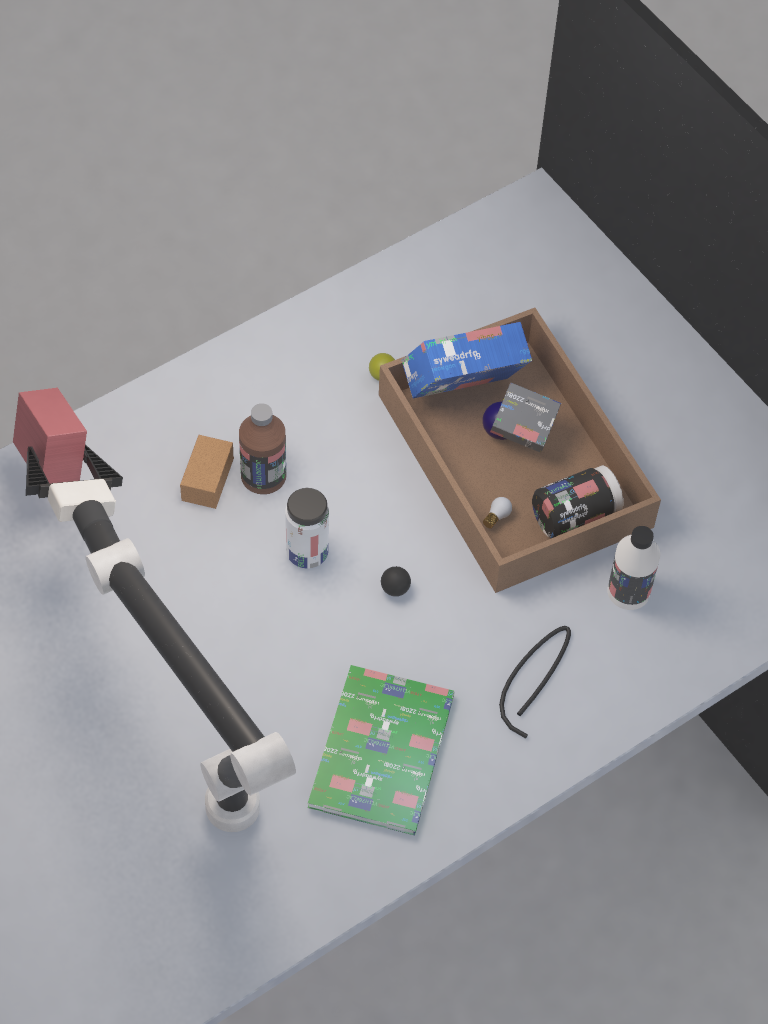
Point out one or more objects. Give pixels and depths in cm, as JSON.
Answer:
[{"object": "bulb", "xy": [498, 511], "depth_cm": 309.7}, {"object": "box", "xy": [50, 433], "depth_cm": 294.4}]

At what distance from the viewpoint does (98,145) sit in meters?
4.707

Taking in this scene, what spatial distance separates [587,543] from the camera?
3064mm

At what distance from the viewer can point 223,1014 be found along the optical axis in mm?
2725

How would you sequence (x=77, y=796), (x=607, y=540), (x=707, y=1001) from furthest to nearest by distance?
1. (x=707, y=1001)
2. (x=607, y=540)
3. (x=77, y=796)

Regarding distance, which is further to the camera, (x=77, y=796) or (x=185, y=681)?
(x=77, y=796)

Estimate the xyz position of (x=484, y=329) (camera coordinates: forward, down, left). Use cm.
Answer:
(313.2, -26.6, -14.6)

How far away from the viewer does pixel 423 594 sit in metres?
3.052

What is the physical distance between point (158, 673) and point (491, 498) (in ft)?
1.815

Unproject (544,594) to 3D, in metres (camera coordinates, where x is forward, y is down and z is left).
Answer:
(3.058, 0.117, -0.228)

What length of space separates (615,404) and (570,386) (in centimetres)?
8.6

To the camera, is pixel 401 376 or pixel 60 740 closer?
pixel 60 740

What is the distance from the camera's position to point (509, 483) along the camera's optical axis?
315.4cm

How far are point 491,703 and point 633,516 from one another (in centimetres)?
34.5

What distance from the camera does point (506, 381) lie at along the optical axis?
3.252m

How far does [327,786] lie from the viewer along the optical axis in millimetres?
2870

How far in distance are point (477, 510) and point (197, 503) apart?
406 mm

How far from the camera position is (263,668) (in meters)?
2.980
